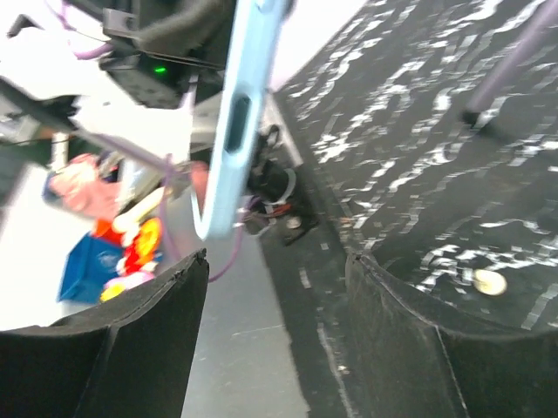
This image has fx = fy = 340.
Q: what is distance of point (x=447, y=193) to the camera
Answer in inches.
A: 14.7
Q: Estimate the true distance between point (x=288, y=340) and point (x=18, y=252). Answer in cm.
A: 241.9
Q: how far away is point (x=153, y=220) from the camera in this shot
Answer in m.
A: 0.775
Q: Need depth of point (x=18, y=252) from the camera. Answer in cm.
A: 217.3
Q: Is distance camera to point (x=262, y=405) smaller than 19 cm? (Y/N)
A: N
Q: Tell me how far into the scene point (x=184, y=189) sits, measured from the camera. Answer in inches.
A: 33.0
